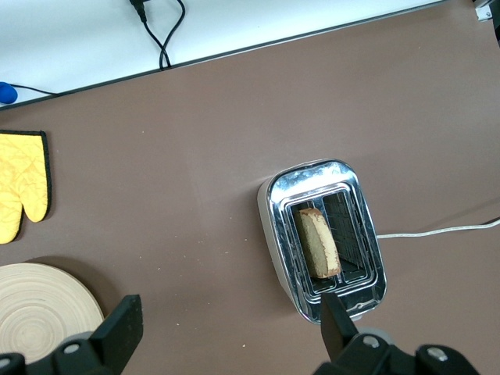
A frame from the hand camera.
In the left-right direction, the bread seen at (x=319, y=243) is displaced from the claw by 0.108 meters right.
Relative to the camera, the bread seen at (x=319, y=243) sits at a depth of 0.428 meters.
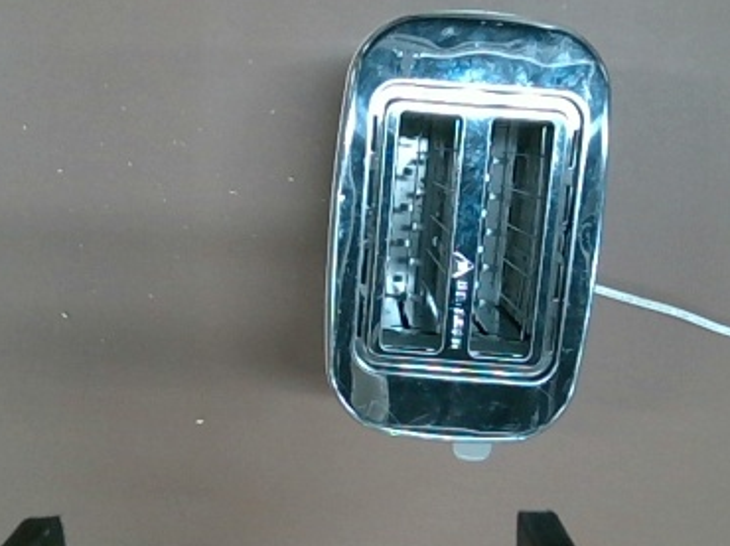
In the left-right direction, the toaster seen at (x=472, y=257) is displaced from the claw by 0.088 meters right.
Relative to the camera, the toaster seen at (x=472, y=257) sits at a depth of 0.435 meters.
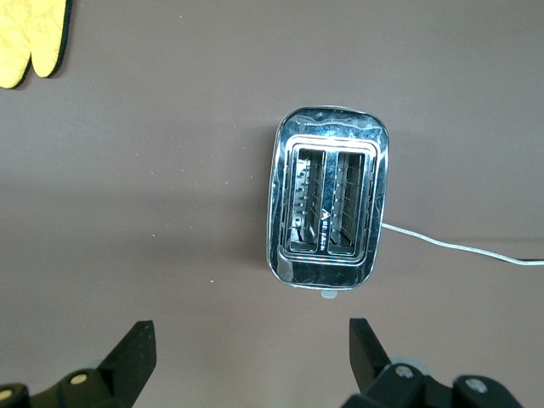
In the left-right direction, the toaster seen at (x=330, y=208) is displaced from the claw by 0.088 meters right.
Relative to the camera, the toaster seen at (x=330, y=208) sits at a depth of 0.438 meters.
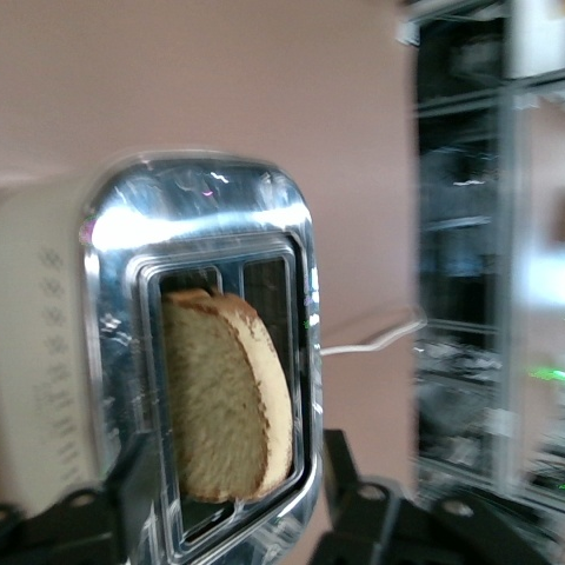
In the left-right direction, the toaster seen at (x=20, y=353) is displaced from the claw by 0.128 meters left.
Relative to the camera, the toaster seen at (x=20, y=353) sits at a depth of 0.253 meters.
